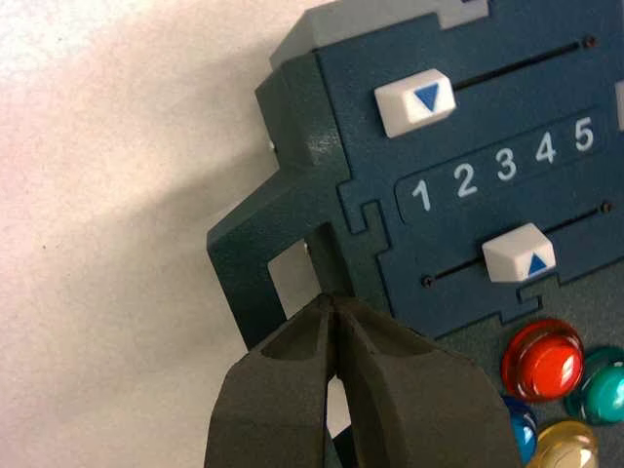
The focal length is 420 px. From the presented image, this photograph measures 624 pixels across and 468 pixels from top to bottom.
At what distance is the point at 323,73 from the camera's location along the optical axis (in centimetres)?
11.9

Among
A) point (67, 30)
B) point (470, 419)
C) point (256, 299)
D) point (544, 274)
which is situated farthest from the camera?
point (67, 30)

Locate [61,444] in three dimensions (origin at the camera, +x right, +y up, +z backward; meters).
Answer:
(-0.129, -0.109, -0.213)

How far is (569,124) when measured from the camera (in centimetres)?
14.1

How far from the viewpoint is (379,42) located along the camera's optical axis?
0.12 m

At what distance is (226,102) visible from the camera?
0.20 m

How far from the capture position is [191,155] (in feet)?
0.65

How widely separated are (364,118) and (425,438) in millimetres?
87

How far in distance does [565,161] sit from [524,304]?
5.2cm

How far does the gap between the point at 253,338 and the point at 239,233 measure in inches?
1.35

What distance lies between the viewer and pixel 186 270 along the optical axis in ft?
0.69

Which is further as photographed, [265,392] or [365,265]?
[365,265]

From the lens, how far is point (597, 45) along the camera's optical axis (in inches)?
5.38

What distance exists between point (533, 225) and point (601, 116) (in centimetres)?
4.4

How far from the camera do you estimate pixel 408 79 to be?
11.8cm

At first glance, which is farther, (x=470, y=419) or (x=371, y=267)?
(x=371, y=267)

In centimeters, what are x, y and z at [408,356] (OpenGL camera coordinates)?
(2.0, -2.6, -8.8)

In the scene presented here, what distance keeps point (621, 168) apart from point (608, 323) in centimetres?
6.0

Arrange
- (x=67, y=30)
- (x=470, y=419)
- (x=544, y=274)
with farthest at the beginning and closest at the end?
(x=67, y=30) > (x=544, y=274) > (x=470, y=419)

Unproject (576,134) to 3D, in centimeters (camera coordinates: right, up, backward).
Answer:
(8.8, 3.3, -14.2)

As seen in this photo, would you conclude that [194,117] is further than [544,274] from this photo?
Yes

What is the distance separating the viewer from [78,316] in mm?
202

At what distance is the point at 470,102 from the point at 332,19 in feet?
0.16
